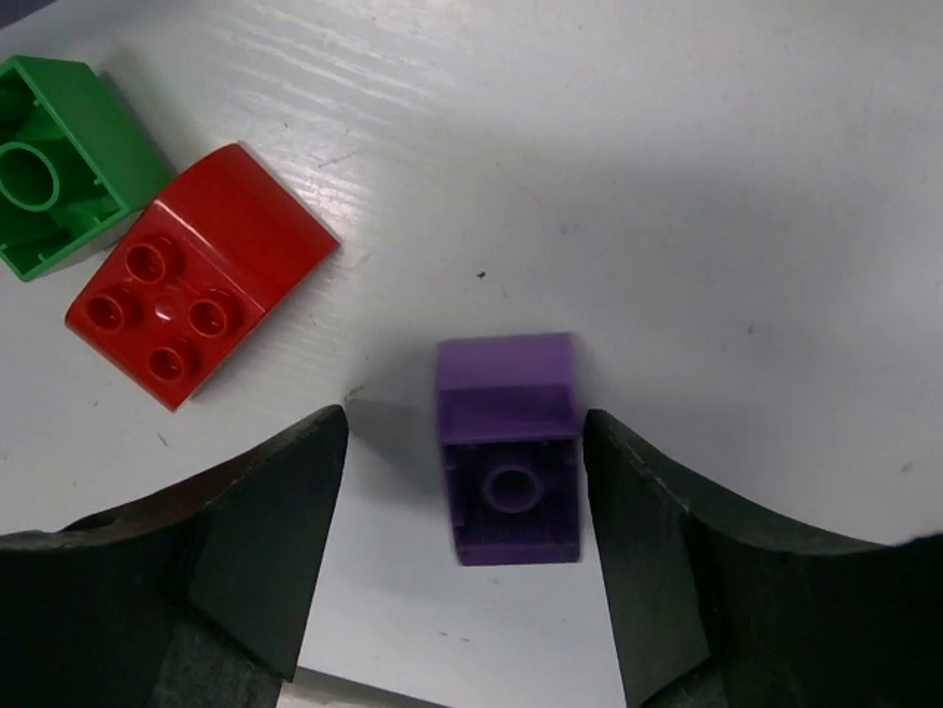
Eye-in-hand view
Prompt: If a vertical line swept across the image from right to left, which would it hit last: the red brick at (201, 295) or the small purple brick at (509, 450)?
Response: the red brick

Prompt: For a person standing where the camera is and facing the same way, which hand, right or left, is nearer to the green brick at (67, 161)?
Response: left

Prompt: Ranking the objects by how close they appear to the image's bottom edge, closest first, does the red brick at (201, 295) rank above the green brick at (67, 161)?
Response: yes

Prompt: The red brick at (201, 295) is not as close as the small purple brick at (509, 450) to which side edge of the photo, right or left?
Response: right

